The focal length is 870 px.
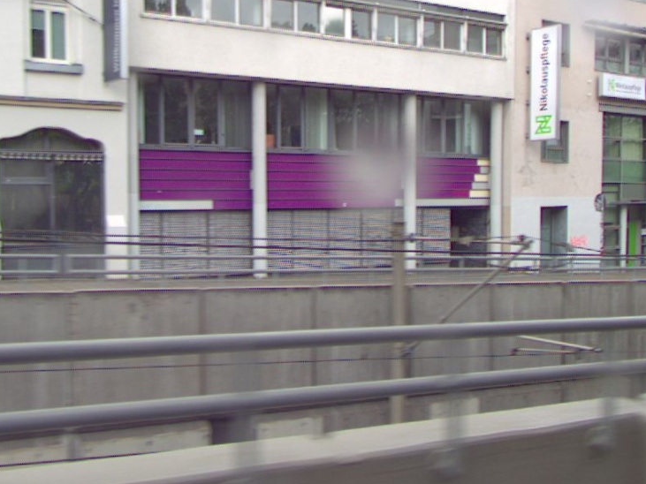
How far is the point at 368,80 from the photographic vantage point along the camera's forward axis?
2995cm

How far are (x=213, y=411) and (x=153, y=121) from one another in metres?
19.2

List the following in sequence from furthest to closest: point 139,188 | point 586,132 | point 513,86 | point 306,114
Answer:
point 586,132 > point 513,86 > point 306,114 > point 139,188

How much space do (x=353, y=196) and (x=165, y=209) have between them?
7.19 m

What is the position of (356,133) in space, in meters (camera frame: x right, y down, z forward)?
(1.31, -4.36, 36.97)

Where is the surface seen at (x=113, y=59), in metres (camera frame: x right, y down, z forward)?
(-5.43, -4.53, 22.07)

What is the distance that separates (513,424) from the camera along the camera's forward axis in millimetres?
16366

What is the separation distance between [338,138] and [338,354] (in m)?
23.2

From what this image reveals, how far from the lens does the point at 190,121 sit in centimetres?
2595

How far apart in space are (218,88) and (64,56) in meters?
5.72

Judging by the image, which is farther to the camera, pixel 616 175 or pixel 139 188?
pixel 616 175

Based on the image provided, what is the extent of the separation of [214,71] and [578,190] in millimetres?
17380

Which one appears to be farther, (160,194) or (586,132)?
(586,132)

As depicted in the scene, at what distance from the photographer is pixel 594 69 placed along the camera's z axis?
36.8 metres

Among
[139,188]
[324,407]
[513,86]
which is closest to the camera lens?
[324,407]

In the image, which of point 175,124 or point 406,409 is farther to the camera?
point 175,124

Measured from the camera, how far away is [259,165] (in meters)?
26.8

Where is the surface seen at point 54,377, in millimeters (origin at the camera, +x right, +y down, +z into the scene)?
(-3473, 1682, 10885)

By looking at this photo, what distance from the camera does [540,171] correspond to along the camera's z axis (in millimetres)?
35029

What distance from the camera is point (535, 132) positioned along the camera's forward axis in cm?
3479

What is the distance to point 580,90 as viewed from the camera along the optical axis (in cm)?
3666

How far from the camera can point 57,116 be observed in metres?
22.2

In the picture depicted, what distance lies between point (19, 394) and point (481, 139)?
1024 inches
